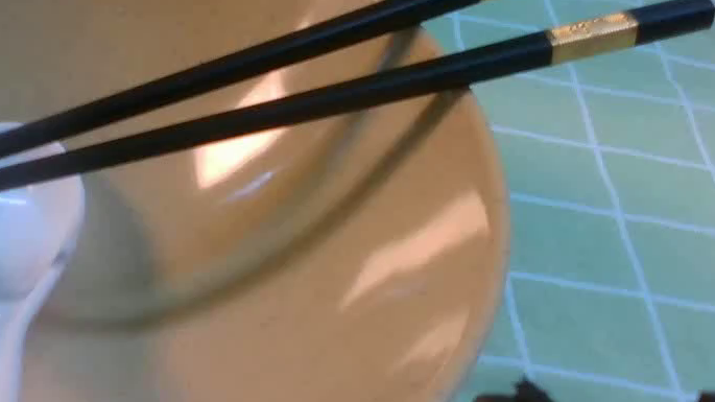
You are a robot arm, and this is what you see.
The distance from the camera to pixel (663,162) is 38.3 centimeters.
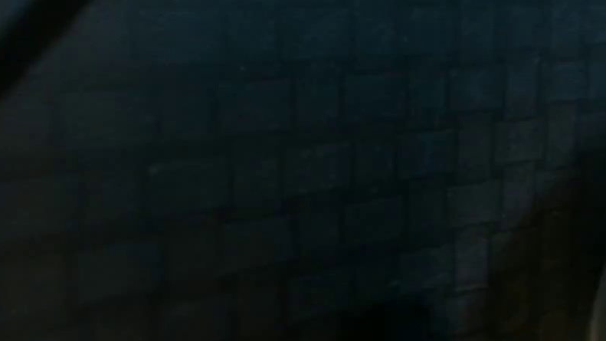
The distance from the camera to pixel (39,119) is 8.6 centimeters.
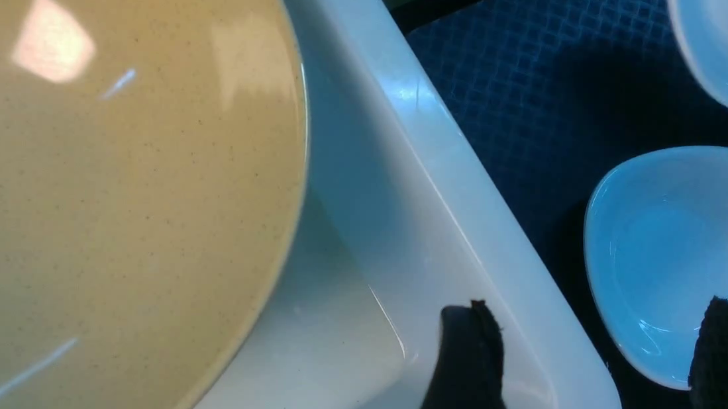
The distance from the camera to pixel (562,400) is 17.5 centimeters.
